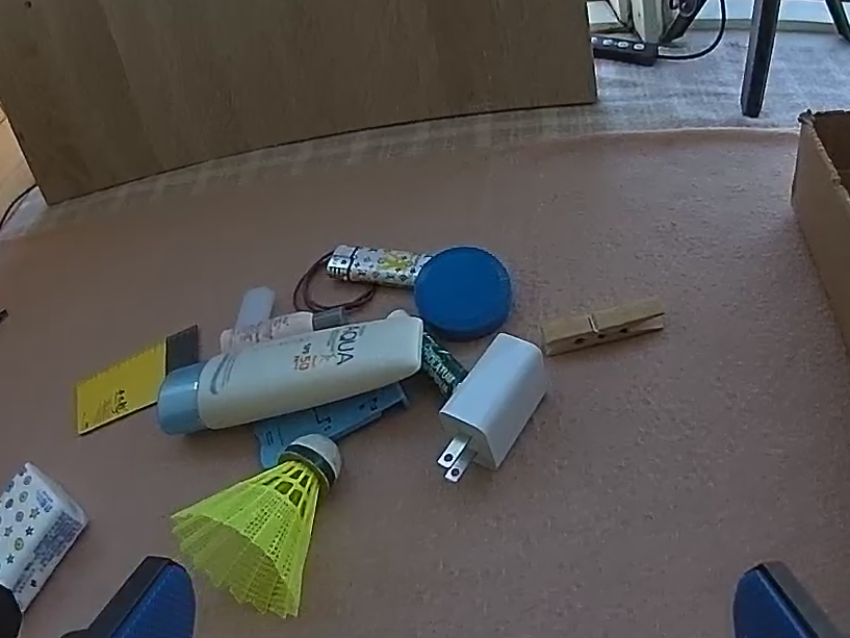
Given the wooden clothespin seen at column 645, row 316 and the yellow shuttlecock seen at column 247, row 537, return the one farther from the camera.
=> wooden clothespin
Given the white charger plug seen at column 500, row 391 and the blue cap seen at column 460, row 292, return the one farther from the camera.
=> blue cap
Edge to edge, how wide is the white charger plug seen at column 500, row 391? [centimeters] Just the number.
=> 3.3
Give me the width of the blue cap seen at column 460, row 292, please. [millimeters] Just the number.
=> 49
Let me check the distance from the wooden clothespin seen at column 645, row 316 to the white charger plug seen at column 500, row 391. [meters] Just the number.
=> 0.086
